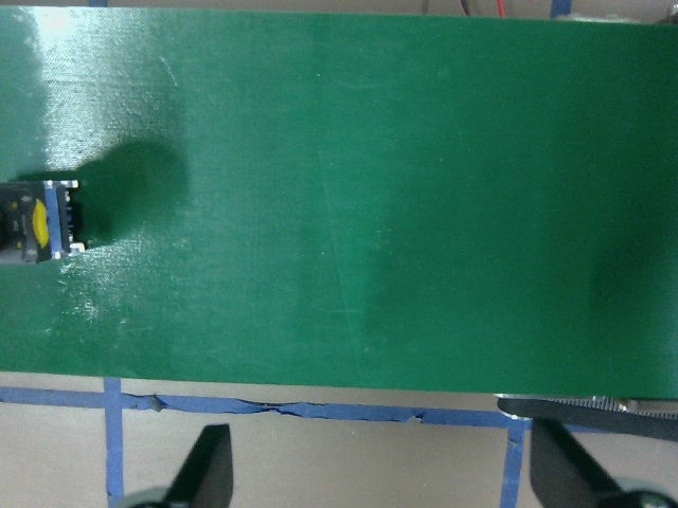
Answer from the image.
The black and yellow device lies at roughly 18.3 cm from the camera.
